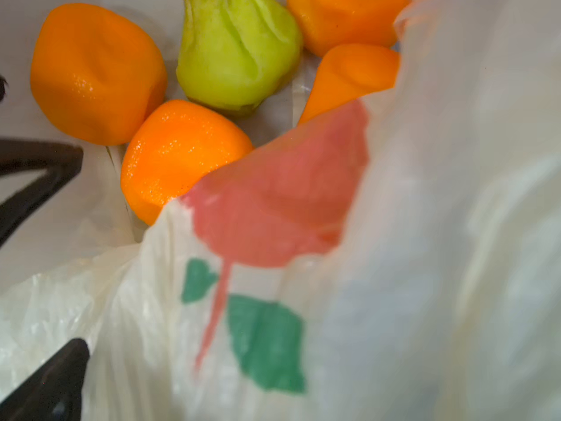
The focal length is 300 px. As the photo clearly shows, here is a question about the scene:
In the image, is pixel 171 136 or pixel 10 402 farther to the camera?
pixel 171 136

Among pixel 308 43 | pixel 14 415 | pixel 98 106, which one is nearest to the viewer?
pixel 14 415

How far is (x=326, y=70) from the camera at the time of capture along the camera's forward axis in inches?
5.52

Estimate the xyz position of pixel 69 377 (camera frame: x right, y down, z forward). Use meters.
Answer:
(-0.059, 0.043, 0.078)

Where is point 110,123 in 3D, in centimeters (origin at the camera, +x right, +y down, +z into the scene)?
(-9.1, -4.4, 14.4)

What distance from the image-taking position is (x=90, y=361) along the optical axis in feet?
0.281

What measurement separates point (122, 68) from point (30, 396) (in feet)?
0.444

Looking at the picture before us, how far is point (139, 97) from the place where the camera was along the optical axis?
0.473 ft

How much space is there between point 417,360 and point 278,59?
0.125 m

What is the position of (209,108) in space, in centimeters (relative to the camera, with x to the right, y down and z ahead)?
(-4.1, -5.5, 16.3)

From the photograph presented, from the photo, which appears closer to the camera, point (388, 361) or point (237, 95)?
point (388, 361)

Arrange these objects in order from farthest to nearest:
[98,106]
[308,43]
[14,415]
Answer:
1. [308,43]
2. [98,106]
3. [14,415]

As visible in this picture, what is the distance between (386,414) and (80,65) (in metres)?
0.173

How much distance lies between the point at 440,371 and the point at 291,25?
0.142 m

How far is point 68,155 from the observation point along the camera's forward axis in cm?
11.7

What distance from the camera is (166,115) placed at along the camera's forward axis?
0.145m

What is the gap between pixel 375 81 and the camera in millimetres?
133

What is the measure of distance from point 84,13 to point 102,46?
2.3 centimetres

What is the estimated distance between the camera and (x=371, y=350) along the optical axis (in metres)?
0.076

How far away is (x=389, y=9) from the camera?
0.504 ft

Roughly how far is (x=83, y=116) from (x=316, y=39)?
134 mm

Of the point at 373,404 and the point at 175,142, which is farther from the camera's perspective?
the point at 175,142

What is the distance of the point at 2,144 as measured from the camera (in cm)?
9.0
